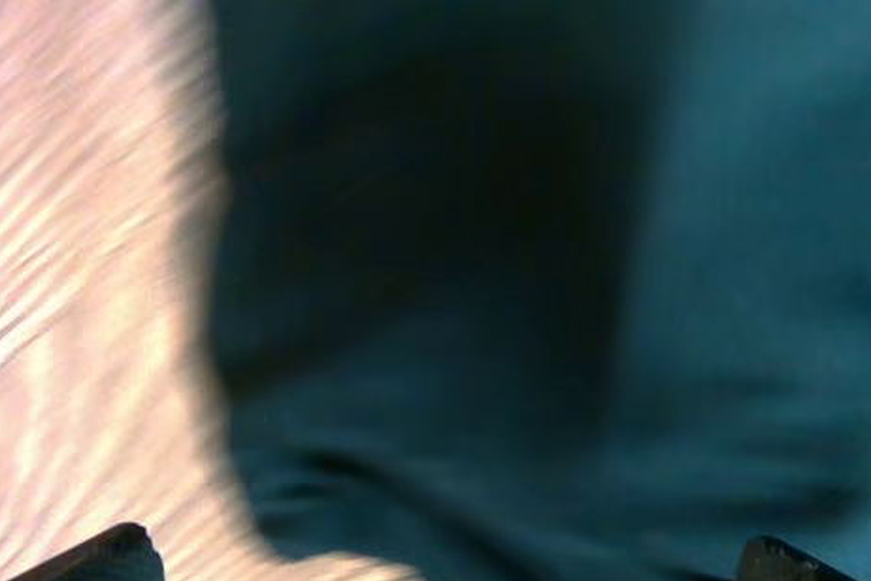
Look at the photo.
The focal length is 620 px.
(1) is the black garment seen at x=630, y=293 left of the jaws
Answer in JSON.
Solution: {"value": false}
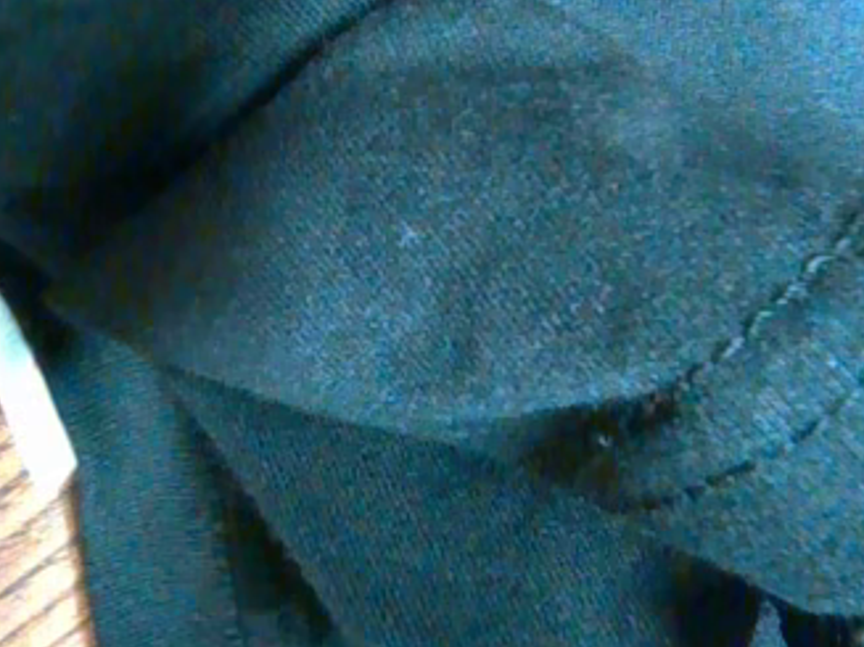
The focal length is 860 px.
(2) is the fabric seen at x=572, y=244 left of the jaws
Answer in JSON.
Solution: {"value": false}
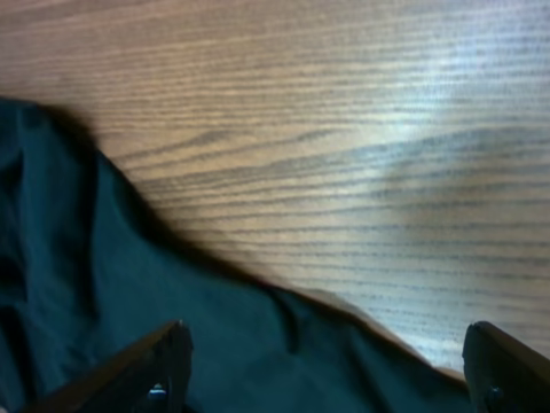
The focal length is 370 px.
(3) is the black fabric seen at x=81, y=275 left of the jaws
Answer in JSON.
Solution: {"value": true}
